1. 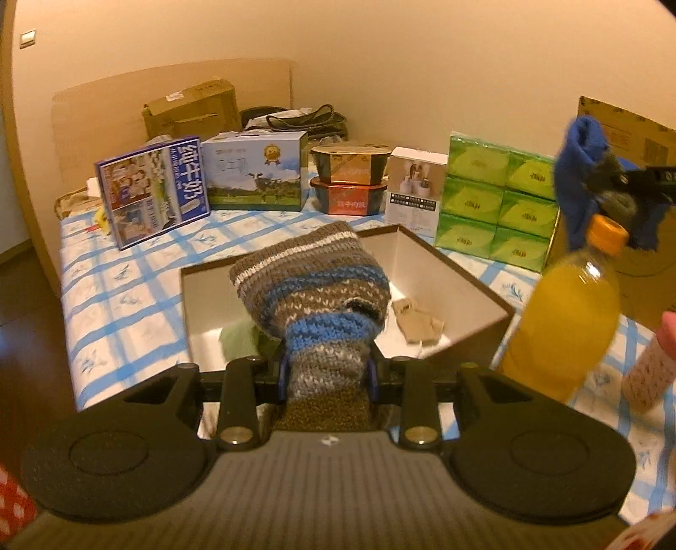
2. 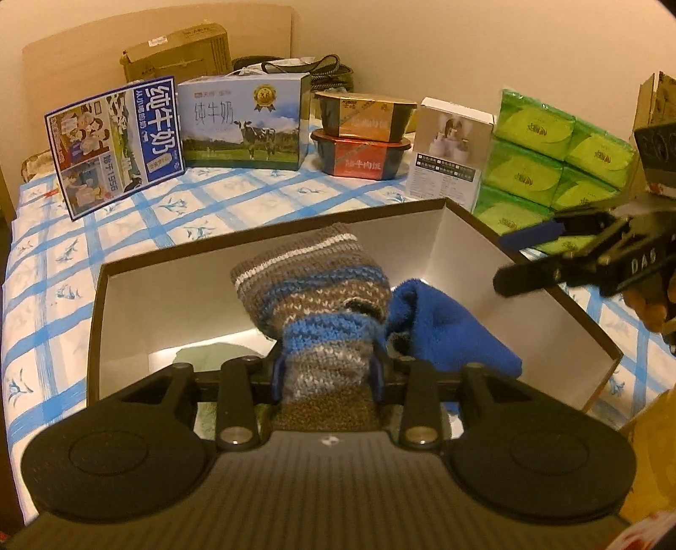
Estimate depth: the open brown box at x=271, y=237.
25.6 centimeters
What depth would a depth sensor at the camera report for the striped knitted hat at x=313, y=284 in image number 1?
13.8 centimeters
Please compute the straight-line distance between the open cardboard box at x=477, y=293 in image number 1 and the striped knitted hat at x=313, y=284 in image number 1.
30.7 centimeters
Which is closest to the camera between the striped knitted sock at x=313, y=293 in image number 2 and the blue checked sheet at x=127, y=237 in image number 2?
the striped knitted sock
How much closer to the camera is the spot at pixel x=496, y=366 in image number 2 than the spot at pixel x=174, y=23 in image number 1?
83.1 centimeters
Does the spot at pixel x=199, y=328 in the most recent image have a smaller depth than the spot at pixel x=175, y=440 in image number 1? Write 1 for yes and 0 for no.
0
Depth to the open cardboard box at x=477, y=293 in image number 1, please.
37.2 centimeters
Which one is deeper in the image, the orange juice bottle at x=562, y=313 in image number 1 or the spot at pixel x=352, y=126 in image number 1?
the spot at pixel x=352, y=126 in image number 1
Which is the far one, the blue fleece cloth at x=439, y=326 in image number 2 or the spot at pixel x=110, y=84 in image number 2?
the spot at pixel x=110, y=84 in image number 2
